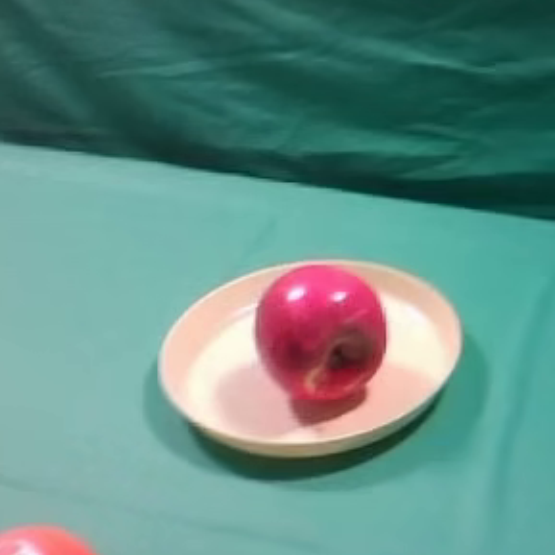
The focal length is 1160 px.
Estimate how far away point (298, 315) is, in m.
0.564
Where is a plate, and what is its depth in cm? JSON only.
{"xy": [419, 367], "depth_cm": 65.9}
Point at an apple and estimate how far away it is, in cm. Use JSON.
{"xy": [321, 329], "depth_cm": 56.5}
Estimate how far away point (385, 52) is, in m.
0.785
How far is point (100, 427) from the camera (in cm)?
60.5
